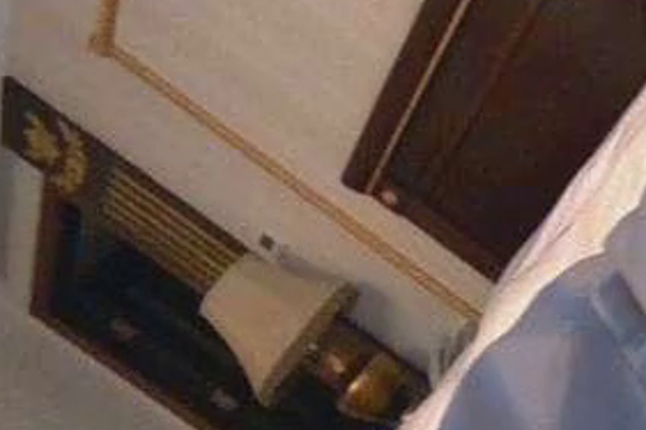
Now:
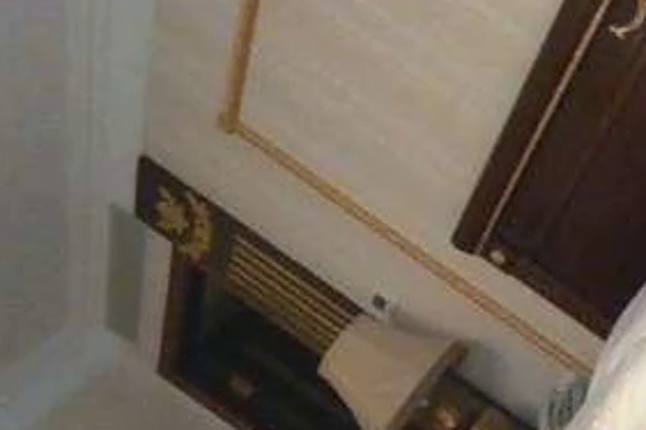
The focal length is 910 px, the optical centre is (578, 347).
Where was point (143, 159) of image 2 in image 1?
[9, 82]
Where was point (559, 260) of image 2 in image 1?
[452, 203]
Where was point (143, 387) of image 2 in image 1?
[14, 328]
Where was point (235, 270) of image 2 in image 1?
[112, 204]
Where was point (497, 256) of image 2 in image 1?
[389, 197]
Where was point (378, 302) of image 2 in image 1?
[265, 242]
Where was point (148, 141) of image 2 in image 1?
[14, 62]
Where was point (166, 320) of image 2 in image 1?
[38, 257]
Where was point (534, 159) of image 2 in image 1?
[426, 96]
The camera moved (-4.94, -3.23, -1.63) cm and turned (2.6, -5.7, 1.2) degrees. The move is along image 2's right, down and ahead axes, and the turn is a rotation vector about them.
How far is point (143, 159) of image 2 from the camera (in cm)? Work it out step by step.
Same point in image 1: (9, 82)
Lens distortion: too large to triangulate
Depth ≈ 301.5 cm
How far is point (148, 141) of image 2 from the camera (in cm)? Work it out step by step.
Same point in image 1: (14, 62)
Lens distortion: too large to triangulate
Depth ≈ 296.4 cm
